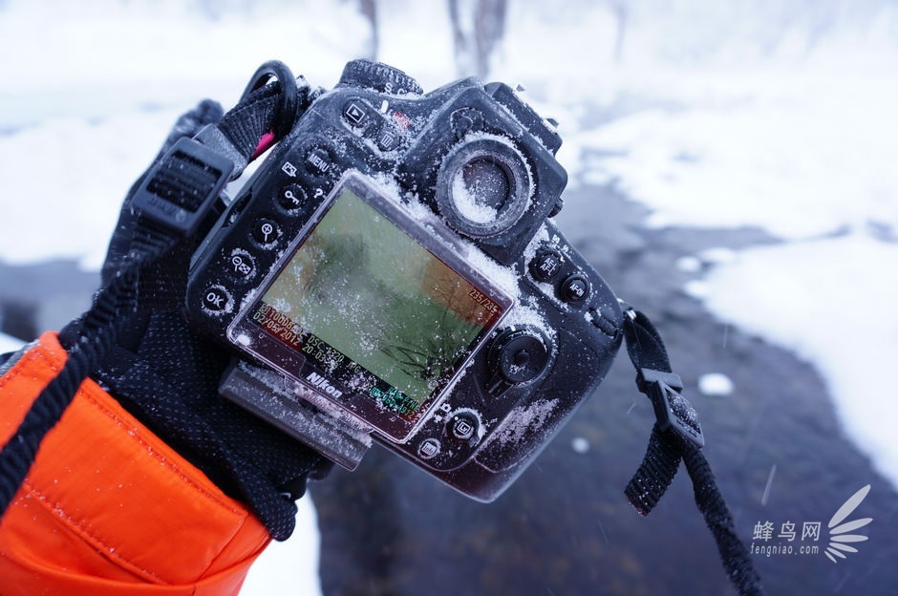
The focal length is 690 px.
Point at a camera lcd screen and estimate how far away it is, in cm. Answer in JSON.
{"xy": [376, 311], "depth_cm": 24.4}
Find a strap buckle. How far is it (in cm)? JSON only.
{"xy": [182, 186], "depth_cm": 20.5}
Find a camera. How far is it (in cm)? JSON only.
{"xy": [407, 282], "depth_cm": 24.2}
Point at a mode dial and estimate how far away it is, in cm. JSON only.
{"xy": [378, 77], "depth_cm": 25.3}
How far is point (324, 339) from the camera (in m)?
0.244
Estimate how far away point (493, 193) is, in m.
0.243
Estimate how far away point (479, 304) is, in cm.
24.9
